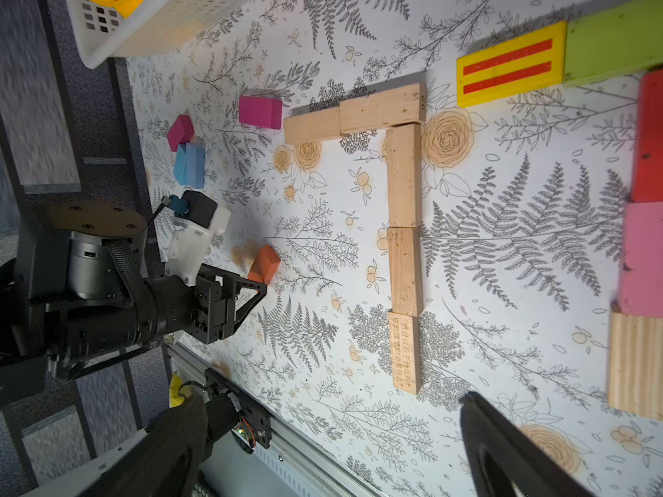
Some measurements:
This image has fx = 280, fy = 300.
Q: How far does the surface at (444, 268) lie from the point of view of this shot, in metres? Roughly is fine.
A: Approximately 0.24 m
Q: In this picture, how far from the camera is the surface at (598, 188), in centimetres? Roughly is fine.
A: Approximately 17 cm
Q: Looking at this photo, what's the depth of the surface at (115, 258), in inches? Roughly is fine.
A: Approximately 9 in
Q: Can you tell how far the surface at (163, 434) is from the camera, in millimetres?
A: Approximately 76 mm
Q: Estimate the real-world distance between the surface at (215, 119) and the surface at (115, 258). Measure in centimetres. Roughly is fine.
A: Approximately 26 cm
